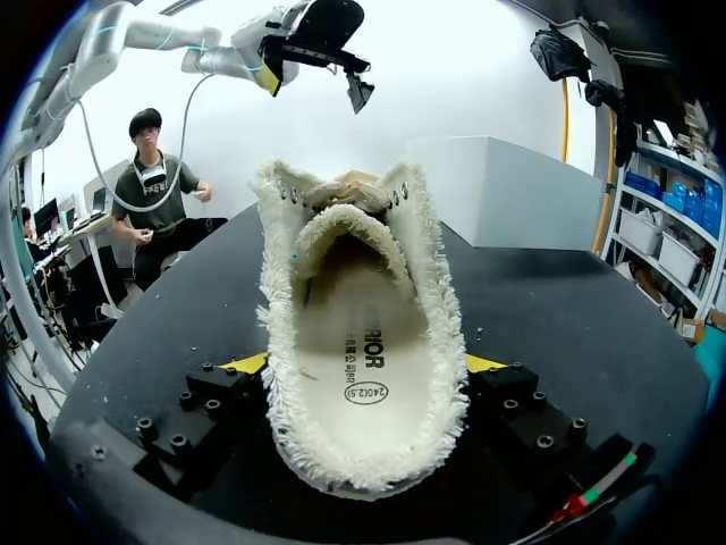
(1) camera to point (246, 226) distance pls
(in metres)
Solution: 0.349 m
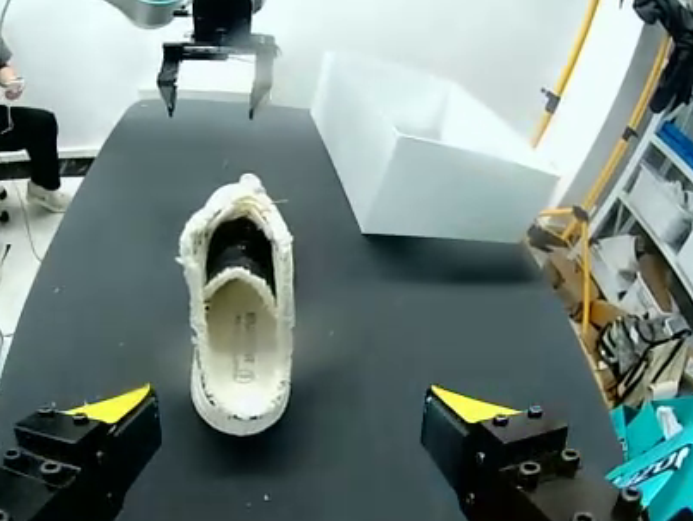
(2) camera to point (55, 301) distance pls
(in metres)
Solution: 0.266 m
